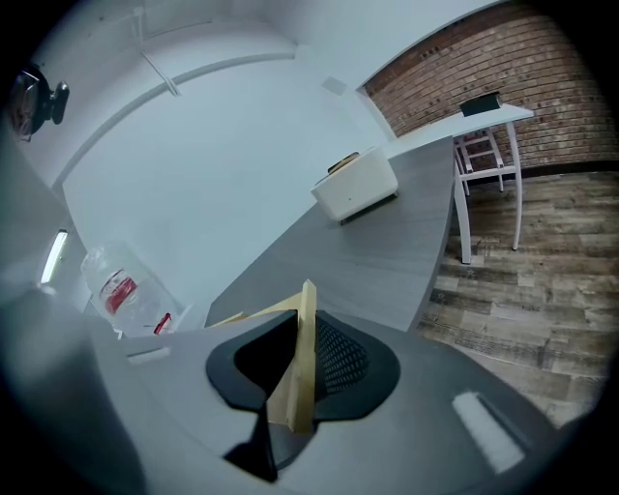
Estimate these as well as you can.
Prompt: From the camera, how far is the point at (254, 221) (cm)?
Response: About 78.2 cm

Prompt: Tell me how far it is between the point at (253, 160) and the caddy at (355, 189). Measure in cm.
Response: About 71.4 cm

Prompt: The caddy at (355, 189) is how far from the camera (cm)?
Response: About 32.7 cm

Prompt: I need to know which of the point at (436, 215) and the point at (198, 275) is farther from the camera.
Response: The point at (198, 275)

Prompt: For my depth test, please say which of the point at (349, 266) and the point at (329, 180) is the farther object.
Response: The point at (329, 180)

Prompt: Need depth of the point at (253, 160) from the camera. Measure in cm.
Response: About 76.4 cm

